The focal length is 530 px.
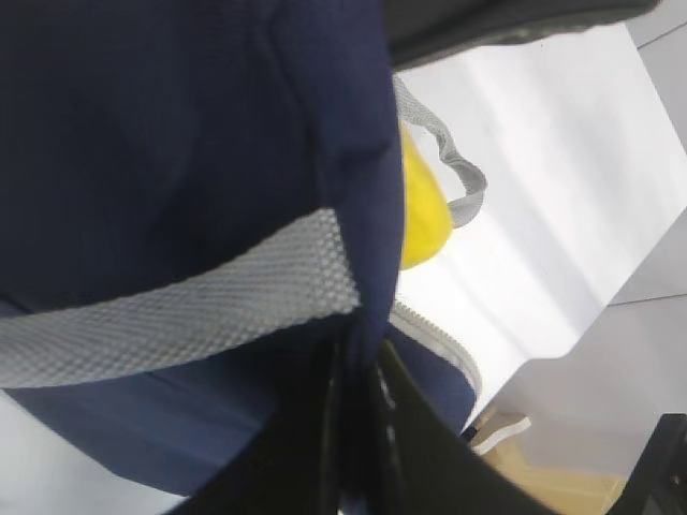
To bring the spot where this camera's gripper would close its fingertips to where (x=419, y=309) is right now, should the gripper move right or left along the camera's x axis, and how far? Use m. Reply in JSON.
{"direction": "right", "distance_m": 0.049}

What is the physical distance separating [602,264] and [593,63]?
0.24m

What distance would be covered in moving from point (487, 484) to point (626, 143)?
0.63 meters

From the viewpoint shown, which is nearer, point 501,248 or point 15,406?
point 15,406

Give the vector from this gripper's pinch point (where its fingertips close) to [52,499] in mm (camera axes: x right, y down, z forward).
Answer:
(-119, 72, 92)

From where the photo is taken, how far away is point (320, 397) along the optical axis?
0.09 metres

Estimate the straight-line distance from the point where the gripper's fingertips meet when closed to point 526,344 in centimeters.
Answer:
32.8

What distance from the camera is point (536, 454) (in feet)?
4.54

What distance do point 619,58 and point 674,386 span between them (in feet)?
2.28

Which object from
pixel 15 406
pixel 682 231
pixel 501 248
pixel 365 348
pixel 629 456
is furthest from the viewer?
pixel 629 456

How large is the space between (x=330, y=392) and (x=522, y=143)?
1.426 ft

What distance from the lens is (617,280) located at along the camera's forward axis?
0.52 meters

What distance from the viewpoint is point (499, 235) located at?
427 mm

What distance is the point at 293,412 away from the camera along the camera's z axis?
0.283 feet

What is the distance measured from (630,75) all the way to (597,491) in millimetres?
1109

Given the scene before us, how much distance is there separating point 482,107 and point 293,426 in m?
0.42

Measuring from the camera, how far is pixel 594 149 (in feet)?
1.82

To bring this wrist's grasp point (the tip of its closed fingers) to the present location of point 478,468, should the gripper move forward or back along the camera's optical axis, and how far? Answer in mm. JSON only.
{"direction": "back", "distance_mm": 50}

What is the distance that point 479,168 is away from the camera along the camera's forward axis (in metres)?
0.43

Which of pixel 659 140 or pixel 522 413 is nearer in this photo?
pixel 659 140

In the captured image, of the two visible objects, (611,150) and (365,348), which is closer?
(365,348)

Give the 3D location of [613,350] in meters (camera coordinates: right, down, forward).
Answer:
(0.540, 0.221, 1.066)

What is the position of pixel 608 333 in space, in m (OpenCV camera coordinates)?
(0.523, 0.185, 1.054)

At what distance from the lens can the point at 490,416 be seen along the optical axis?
1.40 meters

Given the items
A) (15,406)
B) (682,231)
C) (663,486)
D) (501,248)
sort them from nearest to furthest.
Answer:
1. (15,406)
2. (501,248)
3. (663,486)
4. (682,231)

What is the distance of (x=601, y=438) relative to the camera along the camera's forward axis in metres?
1.21

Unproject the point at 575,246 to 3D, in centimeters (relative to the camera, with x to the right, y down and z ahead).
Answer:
(21.4, 0.6, 48.9)
